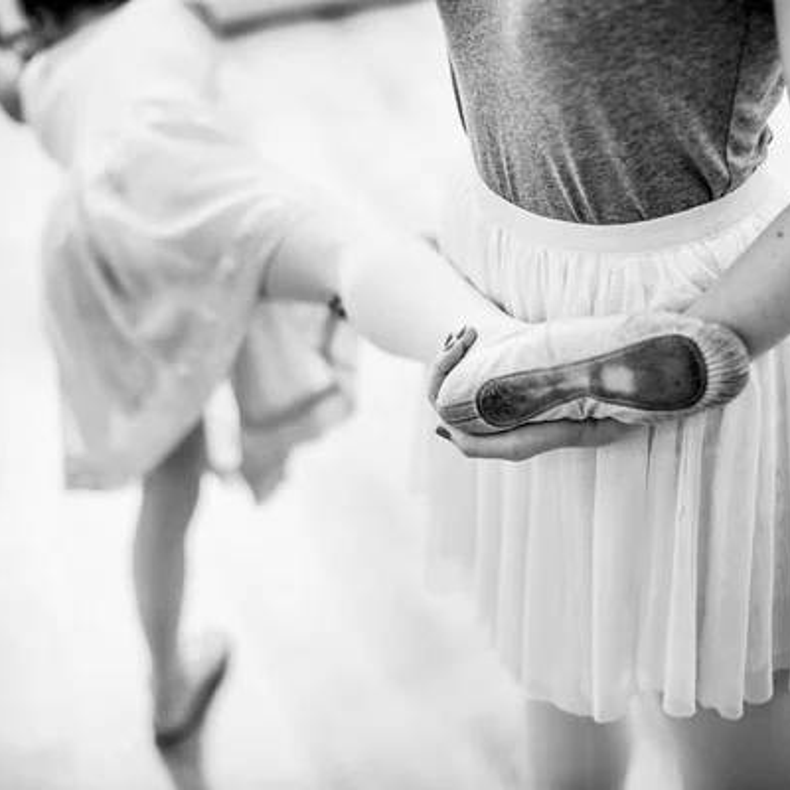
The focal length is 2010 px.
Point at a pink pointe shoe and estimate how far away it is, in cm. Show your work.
Position in the image: (595, 372)
Endpoints: (441, 392), (745, 356)
Apparent span = sqrt((745 - 441)^2 + (392 - 356)^2) = 306 px
Physical span: about 20.8 cm
Distance from the camera = focal length * physical span / apparent span = 2010 * 20.8 / 306 = 136.6 cm
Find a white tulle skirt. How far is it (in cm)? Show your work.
Position in the image: (666, 496)
Endpoints: (591, 228), (729, 717)
Apparent span = sqrt((729 - 591)^2 + (717 - 228)^2) = 508 px
Physical span: about 38.2 cm
Distance from the camera = focal length * physical span / apparent span = 2010 * 38.2 / 508 = 151.1 cm
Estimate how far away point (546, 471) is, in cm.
153.0
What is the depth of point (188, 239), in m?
1.801
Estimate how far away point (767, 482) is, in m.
1.470
